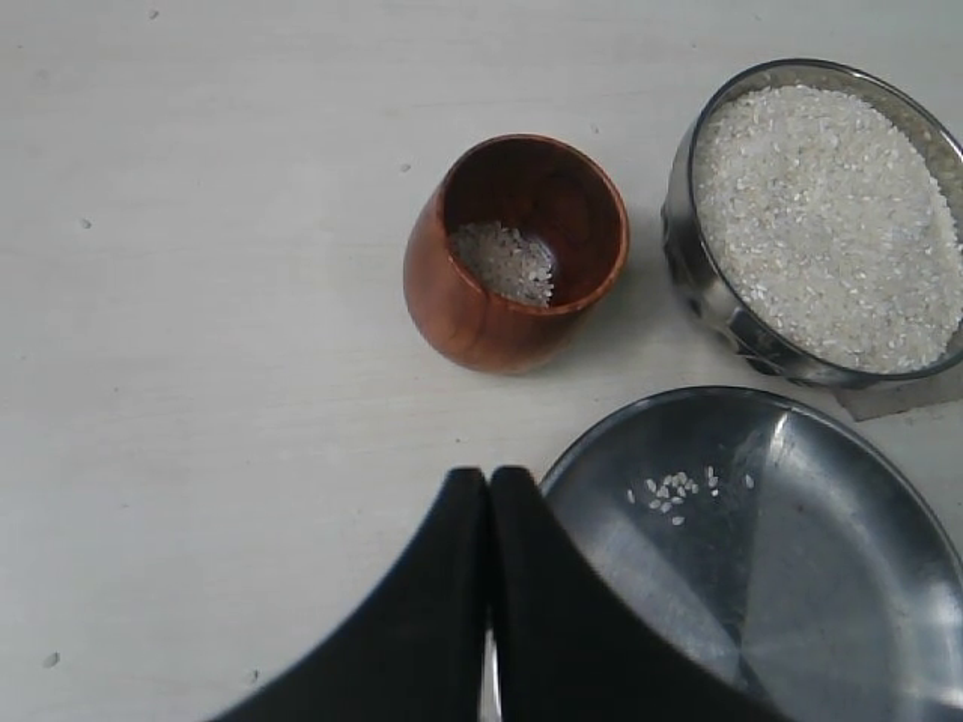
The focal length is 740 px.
How far ahead of your fingertips is the white uncooked rice at (828, 221), counting only the way the gripper faces?
[A] 192 millimetres [B] 353 millimetres
Answer: A
Teleop check — nudging the hand 100 millimetres forward, would it still be short of the small shiny steel bowl at (703, 286)?
[A] No [B] Yes
Answer: B
Q: lateral offset of the white uncooked rice at (828, 221) from the end effector's fingertips.
[A] left: 137 millimetres [B] right: 137 millimetres
Answer: B
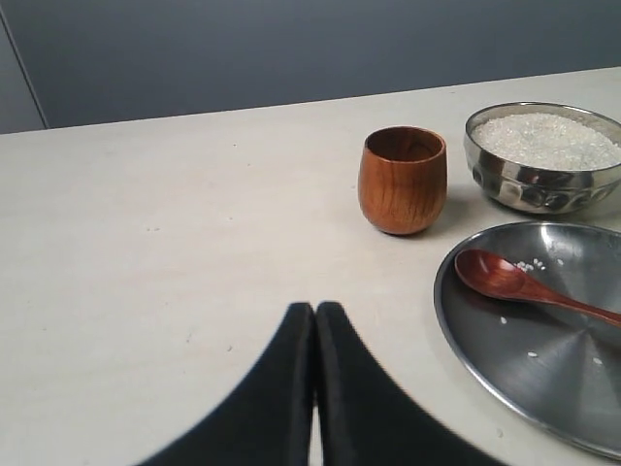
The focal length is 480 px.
How far ahead of your fingertips is the cup at (402, 177), counting only the way the gripper faces?
[A] 255 millimetres [B] 494 millimetres
Answer: A
Teleop check — nudging the hand 300 millimetres forward, would it still be short of the steel plate at (548, 359)?
[A] Yes [B] No
Answer: B
Q: lateral offset of the steel plate at (548, 359) from the end effector's fingertips.
[A] right: 149 millimetres [B] left: 149 millimetres
Answer: A
